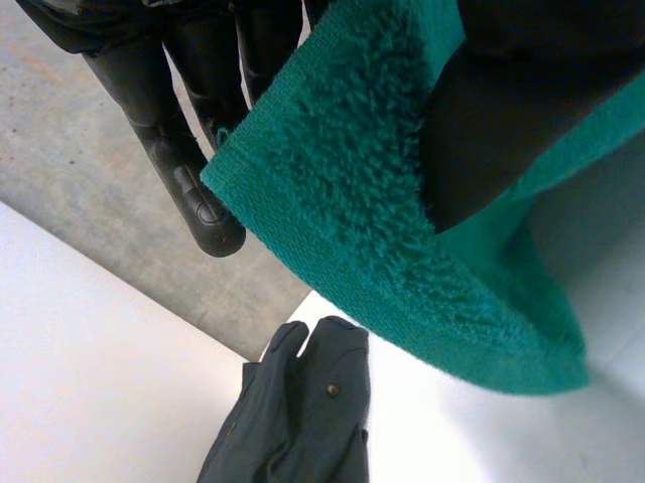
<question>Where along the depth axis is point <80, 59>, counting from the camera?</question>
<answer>62.3 cm</answer>
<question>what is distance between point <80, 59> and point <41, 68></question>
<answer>5.9 cm</answer>
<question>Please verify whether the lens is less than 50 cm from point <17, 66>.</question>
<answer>nope</answer>
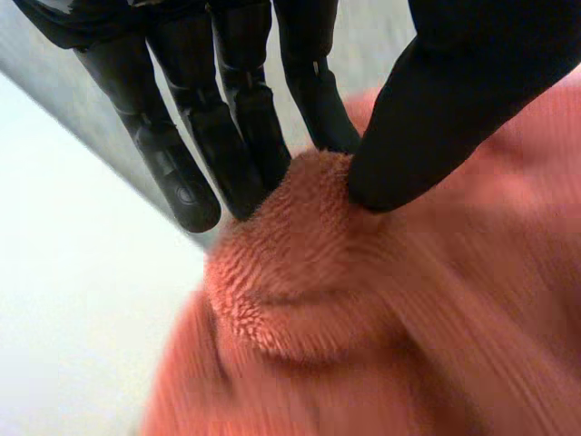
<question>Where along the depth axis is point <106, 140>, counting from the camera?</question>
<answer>51.1 cm</answer>
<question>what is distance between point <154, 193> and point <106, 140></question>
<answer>10.0 cm</answer>
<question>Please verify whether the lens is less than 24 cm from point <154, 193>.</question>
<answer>nope</answer>
